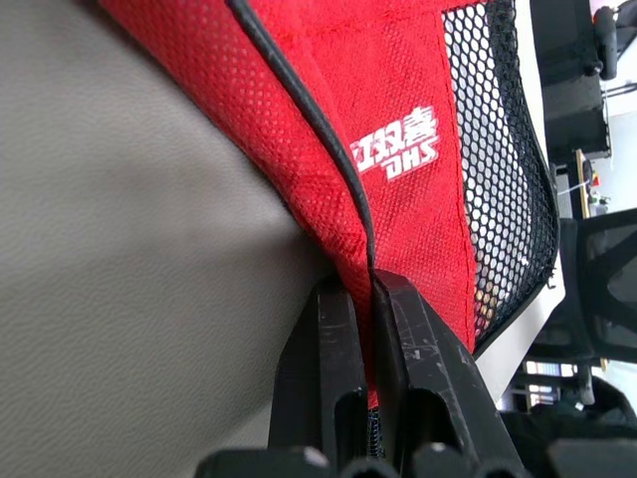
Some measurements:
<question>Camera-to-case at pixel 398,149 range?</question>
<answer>The depth is 10.8 cm.</answer>
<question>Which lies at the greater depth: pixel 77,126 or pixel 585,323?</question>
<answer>It's pixel 585,323.</answer>
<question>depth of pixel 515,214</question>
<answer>It's about 16.8 cm away.</answer>
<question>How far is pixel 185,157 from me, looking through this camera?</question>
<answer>Looks like 7.6 cm.</answer>
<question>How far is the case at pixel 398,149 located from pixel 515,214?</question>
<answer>About 8.8 cm.</answer>
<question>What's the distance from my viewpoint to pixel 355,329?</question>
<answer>It's roughly 7.1 cm from the lens.</answer>
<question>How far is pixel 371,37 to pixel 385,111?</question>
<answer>About 1.8 cm.</answer>
